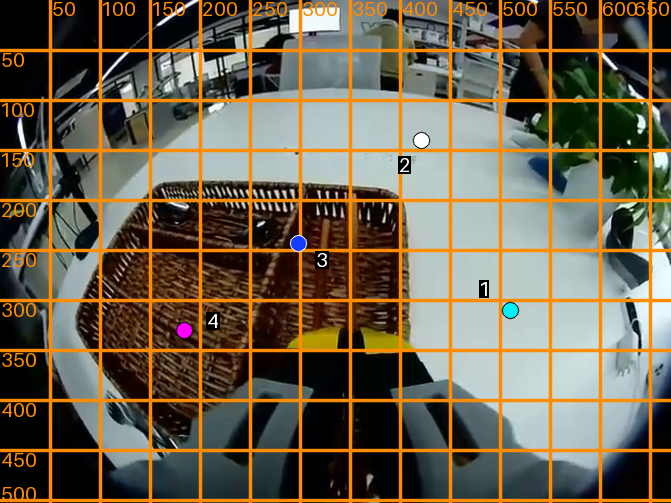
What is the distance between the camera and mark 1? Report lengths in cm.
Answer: 17.8
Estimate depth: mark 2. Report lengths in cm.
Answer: 43.1
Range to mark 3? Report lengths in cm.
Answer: 20.0
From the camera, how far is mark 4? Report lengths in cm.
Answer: 11.8
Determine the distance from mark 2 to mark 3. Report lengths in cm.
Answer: 37.3
